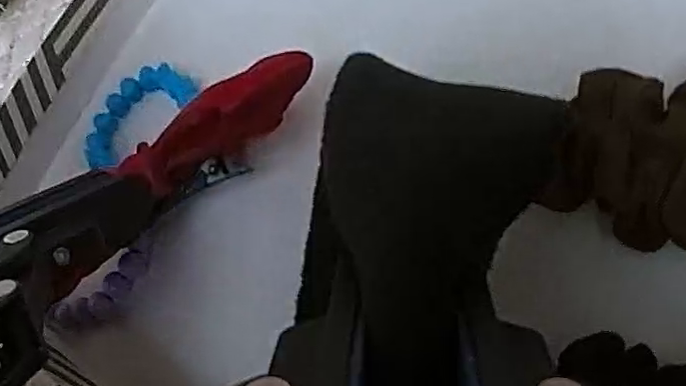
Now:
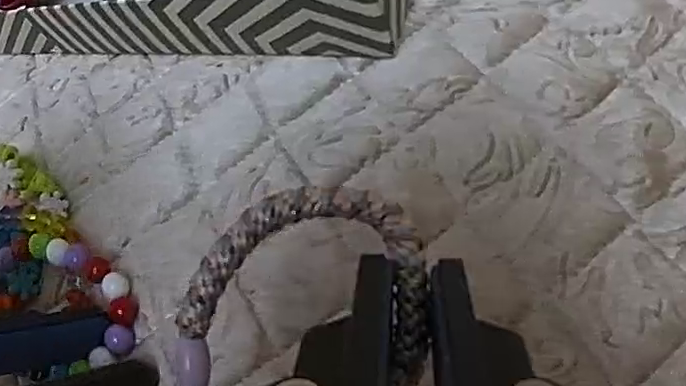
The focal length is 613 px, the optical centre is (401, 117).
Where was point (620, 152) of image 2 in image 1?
out of view
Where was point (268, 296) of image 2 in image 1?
out of view
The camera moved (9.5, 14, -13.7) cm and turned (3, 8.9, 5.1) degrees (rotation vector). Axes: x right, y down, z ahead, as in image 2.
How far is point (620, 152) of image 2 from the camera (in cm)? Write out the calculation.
Same point in image 1: out of view, so can't triangulate
Depth ≈ 16.7 cm
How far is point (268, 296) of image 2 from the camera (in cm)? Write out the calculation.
Same point in image 1: out of view, so can't triangulate
Depth ≈ 17.1 cm
